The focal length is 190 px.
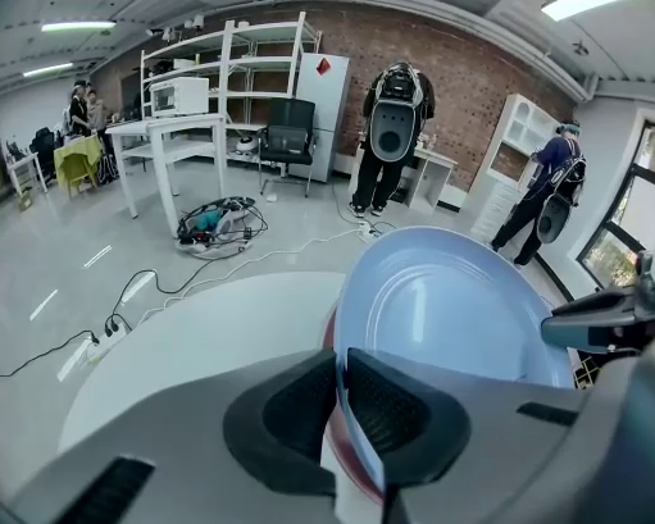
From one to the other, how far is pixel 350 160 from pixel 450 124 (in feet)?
4.778

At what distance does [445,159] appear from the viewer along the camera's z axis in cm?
178.1

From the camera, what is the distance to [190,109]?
3.121ft

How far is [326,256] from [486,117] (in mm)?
2790

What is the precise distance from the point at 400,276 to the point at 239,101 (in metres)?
3.482

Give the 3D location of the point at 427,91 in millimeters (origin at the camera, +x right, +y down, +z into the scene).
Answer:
(770, -1345, 1096)

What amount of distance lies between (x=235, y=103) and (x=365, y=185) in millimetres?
2519

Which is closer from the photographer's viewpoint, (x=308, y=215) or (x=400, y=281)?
(x=400, y=281)

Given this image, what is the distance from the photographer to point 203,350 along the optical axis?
143mm

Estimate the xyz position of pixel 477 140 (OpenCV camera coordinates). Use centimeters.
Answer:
(198.0, -162.2, 188.1)

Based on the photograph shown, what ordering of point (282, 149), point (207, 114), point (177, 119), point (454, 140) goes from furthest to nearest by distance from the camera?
point (454, 140) > point (282, 149) > point (207, 114) > point (177, 119)

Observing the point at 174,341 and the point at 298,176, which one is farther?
the point at 298,176

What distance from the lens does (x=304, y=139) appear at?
1.630 meters

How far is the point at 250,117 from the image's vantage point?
240.1cm

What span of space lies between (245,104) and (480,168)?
3506mm

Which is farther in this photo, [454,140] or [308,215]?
[454,140]

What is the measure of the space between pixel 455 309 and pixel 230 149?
3.211 meters

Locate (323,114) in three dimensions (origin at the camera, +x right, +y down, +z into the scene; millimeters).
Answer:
(-61, -1613, 1802)

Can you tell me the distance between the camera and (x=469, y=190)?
2.262 meters

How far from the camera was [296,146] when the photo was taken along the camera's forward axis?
164.5 centimetres

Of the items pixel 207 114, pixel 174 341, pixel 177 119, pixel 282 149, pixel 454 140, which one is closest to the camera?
pixel 174 341

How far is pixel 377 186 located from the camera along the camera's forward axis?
176.7 centimetres

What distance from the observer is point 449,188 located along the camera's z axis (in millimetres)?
2370
